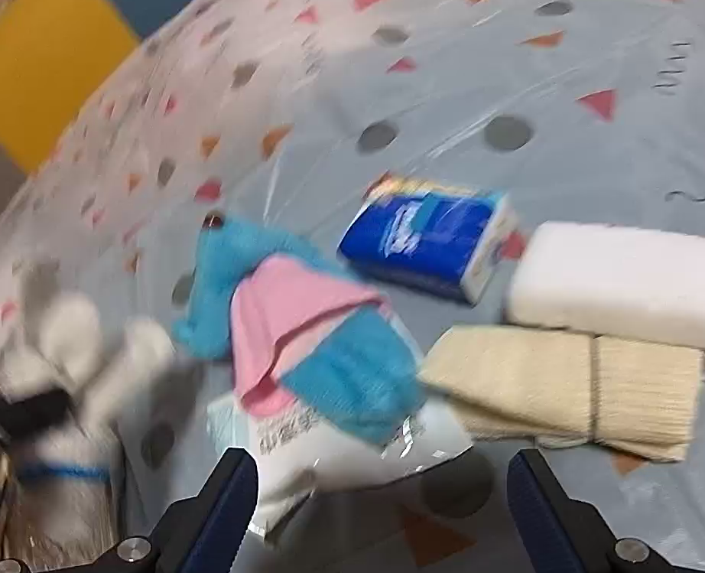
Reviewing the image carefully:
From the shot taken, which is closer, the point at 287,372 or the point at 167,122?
the point at 287,372

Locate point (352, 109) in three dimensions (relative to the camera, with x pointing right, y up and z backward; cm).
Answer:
(-0.1, 13.2, -33.3)

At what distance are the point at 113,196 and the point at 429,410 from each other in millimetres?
514

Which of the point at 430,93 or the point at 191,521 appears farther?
the point at 430,93

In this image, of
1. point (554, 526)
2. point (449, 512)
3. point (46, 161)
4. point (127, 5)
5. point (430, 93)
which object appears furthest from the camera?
point (46, 161)

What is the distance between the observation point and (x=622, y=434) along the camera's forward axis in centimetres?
13.1

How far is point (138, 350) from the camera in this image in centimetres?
19.9

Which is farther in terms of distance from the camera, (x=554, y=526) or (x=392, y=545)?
(x=392, y=545)

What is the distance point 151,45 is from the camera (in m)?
0.622

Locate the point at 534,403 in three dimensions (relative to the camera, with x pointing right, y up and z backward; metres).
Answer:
(0.062, -0.040, -0.149)

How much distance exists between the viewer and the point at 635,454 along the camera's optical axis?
142mm

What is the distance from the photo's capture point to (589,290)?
0.156 metres

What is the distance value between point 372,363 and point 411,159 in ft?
0.512

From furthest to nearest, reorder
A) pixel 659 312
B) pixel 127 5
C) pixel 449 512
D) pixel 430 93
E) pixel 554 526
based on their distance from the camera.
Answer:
pixel 127 5 → pixel 430 93 → pixel 449 512 → pixel 659 312 → pixel 554 526

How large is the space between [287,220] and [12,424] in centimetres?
21.0

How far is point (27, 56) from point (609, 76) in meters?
0.963

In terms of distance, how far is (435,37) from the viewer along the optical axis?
0.357 m

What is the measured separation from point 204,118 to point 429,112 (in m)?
0.228

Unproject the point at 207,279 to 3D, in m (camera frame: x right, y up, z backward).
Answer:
(-0.070, 0.004, -0.221)

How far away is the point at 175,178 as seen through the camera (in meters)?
0.436

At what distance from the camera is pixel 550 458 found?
6.21 inches

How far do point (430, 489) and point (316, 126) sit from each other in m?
0.258

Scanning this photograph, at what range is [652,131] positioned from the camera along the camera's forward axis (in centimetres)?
21.2
